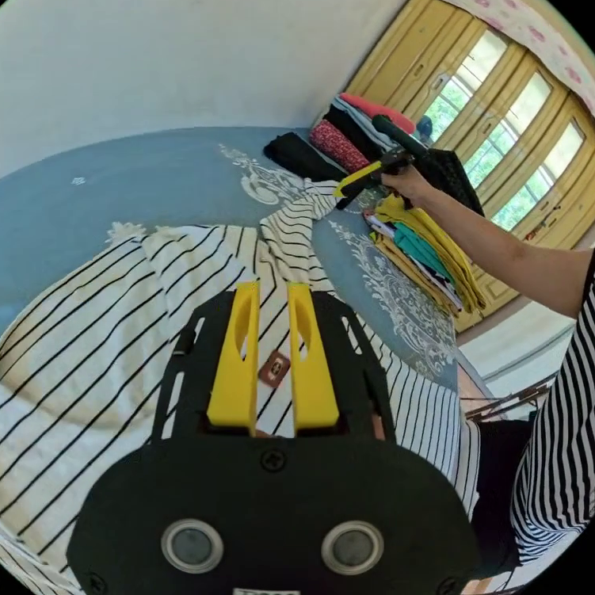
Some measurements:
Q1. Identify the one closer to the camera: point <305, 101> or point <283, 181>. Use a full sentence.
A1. Of point <305, 101> and point <283, 181>, the lower depth value goes to point <283, 181>.

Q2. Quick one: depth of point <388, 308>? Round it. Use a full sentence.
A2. Looking through the camera, point <388, 308> is about 50 cm away.

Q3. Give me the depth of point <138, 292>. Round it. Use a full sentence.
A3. The distance between the lens and point <138, 292> is 23 cm.

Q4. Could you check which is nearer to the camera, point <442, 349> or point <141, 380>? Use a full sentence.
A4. Weighing point <442, 349> against point <141, 380> for camera distance, the nearer is point <141, 380>.

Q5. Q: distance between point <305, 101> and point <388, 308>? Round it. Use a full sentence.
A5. The real-world distance between point <305, 101> and point <388, 308> is approximately 120 cm.

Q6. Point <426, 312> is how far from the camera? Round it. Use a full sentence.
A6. The camera sees point <426, 312> at a depth of 60 cm.

